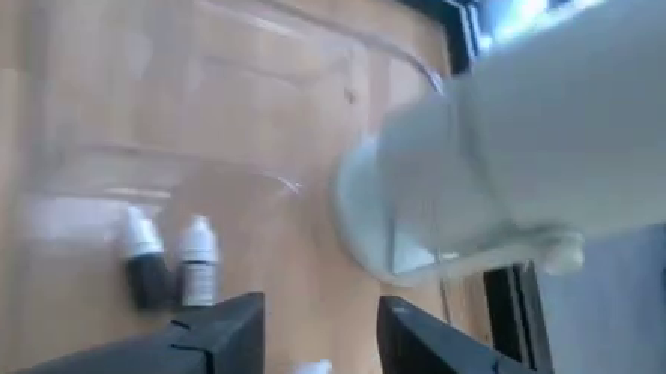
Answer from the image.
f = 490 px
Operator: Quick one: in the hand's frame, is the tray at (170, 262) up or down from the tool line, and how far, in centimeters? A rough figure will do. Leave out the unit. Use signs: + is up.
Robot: -4
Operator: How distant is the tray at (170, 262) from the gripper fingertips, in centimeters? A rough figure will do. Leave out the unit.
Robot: 14
